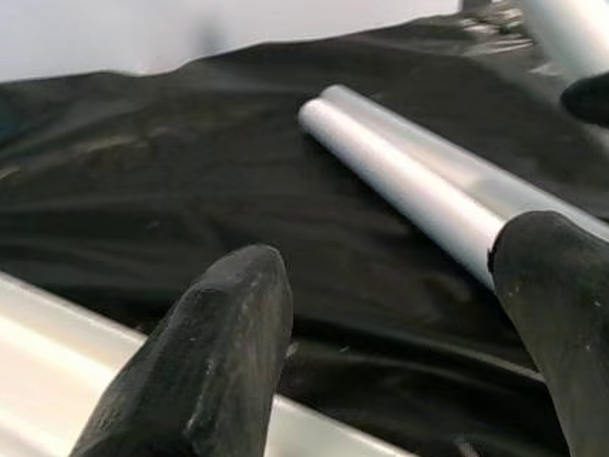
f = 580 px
<question>Length of the straight line joining the surface at [34, 453] and the surface at [23, 439], in centimeters?</question>
<answer>0.7 centimeters</answer>
<question>If I'm looking through this camera, how far away is the surface at [130, 365], in centimeters?</question>
<answer>7.0 centimeters</answer>
<question>Which would the camera see as farther away: the surface at [246, 268] or the surface at [27, 22]?</question>
<answer>The surface at [27, 22]</answer>
<question>Estimate how far from the lens the surface at [194, 131] is. Give it in centimeters.</question>
<answer>41.8 centimeters</answer>
<question>Camera distance of the surface at [215, 6], in centimeters?</question>
<answer>56.2 centimeters</answer>
